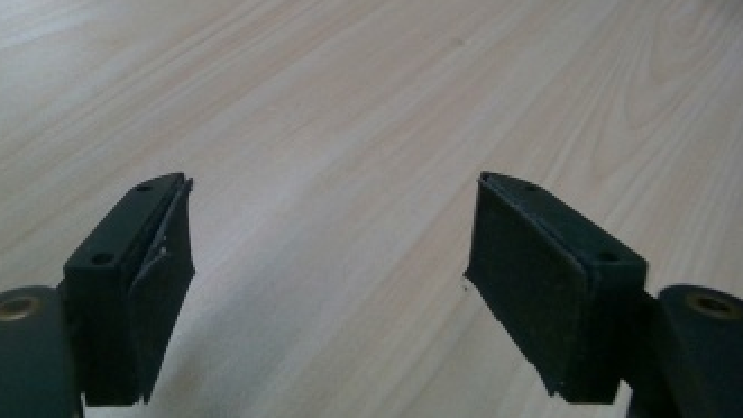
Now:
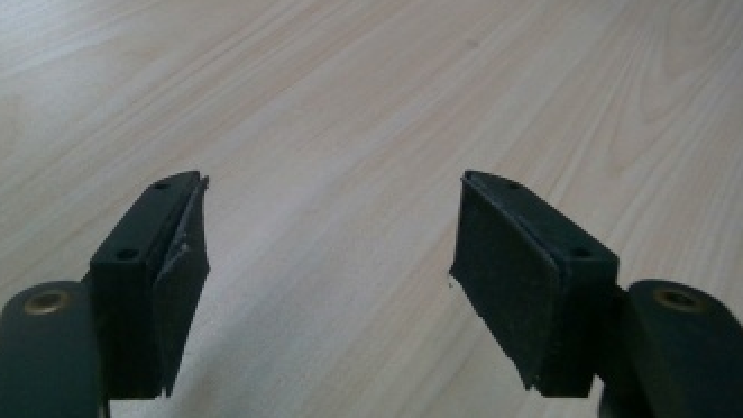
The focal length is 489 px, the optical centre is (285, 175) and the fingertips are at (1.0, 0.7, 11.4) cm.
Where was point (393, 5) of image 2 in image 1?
out of view
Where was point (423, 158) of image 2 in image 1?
[401, 160]
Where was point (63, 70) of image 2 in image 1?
[25, 57]
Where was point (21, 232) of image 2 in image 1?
out of view
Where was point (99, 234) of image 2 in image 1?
[60, 233]
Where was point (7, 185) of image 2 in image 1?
out of view
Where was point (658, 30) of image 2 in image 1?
[646, 34]
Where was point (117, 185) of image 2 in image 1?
[77, 181]
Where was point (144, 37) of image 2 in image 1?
[114, 24]
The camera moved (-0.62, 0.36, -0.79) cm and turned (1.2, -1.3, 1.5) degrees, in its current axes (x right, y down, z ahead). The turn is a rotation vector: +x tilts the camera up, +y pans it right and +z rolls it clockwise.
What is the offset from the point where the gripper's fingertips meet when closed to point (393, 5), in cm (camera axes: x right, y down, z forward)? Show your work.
Same point in image 1: out of view, so can't triangulate
Depth by eye ≈ 24.2 cm
Right of the camera = (x - centre x) * depth / focal length = (393 - 285) * 24.2 / 489 = 5.3 cm
Down from the camera = (y - centre y) * depth / focal length = (5 - 175) * 24.2 / 489 = -8.4 cm
From the fingertips = (right, down, depth) - fingertips = (5.3, -8.4, 24.2) - (1.0, 0.7, 11.4) = (4.3, -9.1, 12.8) cm
If I closed now, would that point be between the fingertips? no
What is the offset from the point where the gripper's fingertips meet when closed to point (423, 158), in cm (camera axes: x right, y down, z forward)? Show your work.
Same point in image 1: (401, 160)
Lens distortion: small
Without the rotation = (401, 160) rotated by (-1.2, 1.3, -1.5) degrees = (412, 167)
Disparity in x = 412 - 423 = -11 px
Pixels from centre = 412 - 285 = 127 px
Depth = (focal length * move right - pixels from centre * move ahead) / disparity = (489 * (-0.62) - 127 * (-0.79)) / (-11) = (-303.18 - (-100.33)) / (-11) = -202.85 / (-11) = 18.4 cm
Right of the camera = (x - centre x) * depth / focal length = (423 - 285) * 18.4 / 489 = 5.2 cm
Down from the camera = (y - centre y) * depth / focal length = (158 - 175) * 18.4 / 489 = -0.6 cm
From the fingertips = (right, down, depth) - fingertips = (5.2, -0.6, 18.4) - (1.0, 0.7, 11.4) = (4.2, -1.3, 7.0) cm
If I closed now, would that point be between the fingertips? no
